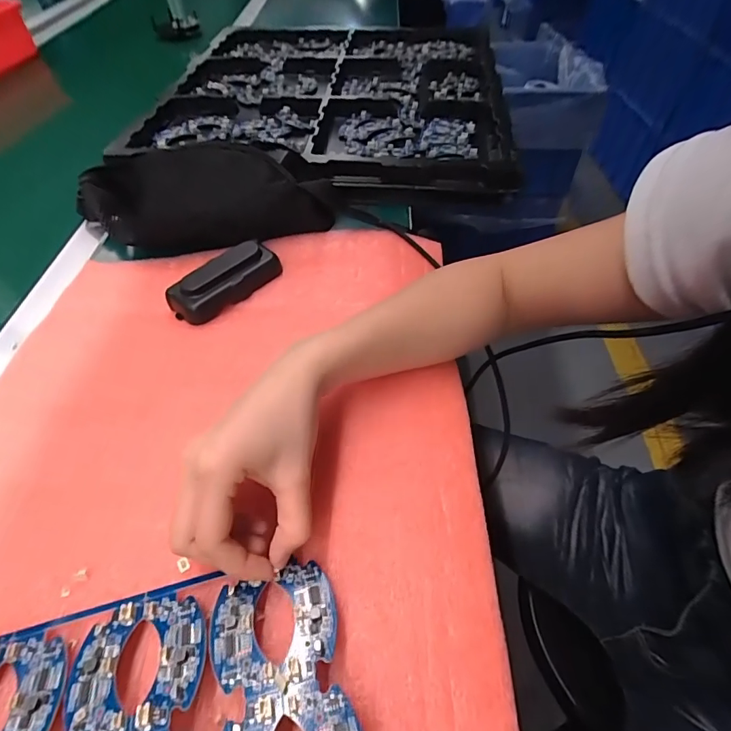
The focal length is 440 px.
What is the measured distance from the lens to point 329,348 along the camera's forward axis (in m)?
0.29

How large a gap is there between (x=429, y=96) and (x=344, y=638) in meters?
0.74

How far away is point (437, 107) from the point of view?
0.66 metres

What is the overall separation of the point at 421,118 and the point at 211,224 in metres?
0.38

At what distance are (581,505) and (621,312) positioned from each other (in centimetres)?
26.9

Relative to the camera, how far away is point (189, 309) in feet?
1.30

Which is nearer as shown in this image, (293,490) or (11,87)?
(293,490)

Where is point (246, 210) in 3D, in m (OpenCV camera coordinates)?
(-0.122, -0.159, 0.449)

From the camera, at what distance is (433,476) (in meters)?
0.31

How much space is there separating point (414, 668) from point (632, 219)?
10.59 inches

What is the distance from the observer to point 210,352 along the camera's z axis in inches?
14.94

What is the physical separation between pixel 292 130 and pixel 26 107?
0.69 metres

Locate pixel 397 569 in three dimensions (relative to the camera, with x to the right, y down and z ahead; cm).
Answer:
(2.0, 12.6, 27.1)

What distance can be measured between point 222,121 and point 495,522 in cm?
65.4

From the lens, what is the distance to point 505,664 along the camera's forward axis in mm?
243

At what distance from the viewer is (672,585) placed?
1.216ft

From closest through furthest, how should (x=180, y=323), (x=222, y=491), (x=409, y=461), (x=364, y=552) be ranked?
(x=222, y=491) → (x=364, y=552) → (x=409, y=461) → (x=180, y=323)

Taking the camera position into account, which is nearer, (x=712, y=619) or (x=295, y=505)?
(x=295, y=505)

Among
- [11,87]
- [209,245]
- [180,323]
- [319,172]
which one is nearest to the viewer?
[180,323]

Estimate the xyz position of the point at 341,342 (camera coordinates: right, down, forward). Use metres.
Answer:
(-0.016, -0.015, 0.298)

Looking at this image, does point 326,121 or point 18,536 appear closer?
point 18,536

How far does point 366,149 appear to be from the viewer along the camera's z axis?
587 millimetres

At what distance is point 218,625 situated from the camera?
23.9cm
